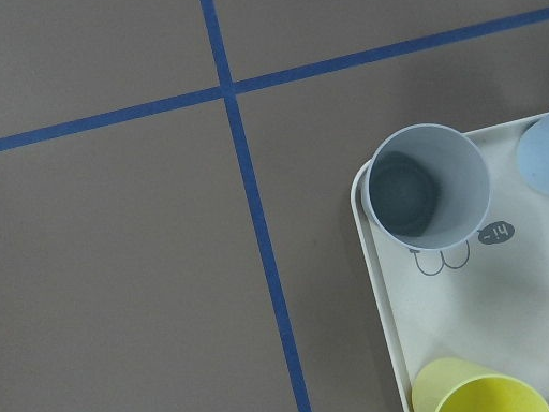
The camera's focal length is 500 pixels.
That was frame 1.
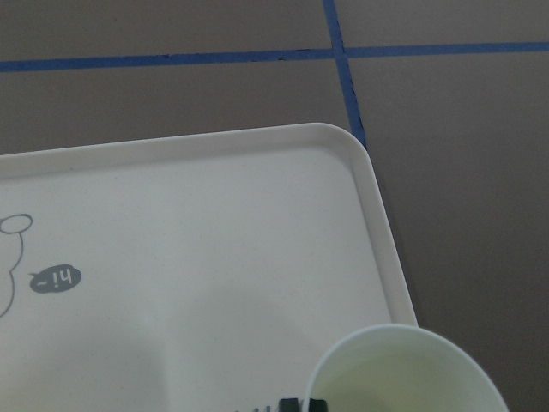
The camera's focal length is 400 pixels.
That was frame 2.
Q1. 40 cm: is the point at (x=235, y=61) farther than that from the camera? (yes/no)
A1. No

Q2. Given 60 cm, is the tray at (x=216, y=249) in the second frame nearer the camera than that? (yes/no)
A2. Yes

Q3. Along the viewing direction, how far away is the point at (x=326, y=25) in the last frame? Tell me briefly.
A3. Roughly 32.5 cm from the viewpoint.

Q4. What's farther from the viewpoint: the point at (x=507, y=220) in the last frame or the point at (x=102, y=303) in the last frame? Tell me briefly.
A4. the point at (x=507, y=220) in the last frame

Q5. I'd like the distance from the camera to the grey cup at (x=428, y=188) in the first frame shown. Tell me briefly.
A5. It's about 37.8 cm away.

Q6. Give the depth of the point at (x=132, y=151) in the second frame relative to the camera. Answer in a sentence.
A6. The camera is 26.4 cm from the point at (x=132, y=151) in the second frame.

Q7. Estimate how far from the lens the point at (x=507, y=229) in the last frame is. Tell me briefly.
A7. 27.3 cm from the camera.

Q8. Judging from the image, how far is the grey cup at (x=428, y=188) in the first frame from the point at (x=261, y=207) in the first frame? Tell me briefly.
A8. roughly 12.8 cm

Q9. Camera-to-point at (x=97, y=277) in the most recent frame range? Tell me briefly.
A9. 23.6 cm from the camera.

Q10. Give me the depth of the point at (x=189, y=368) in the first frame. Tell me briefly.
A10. Somewhere near 38.0 cm.

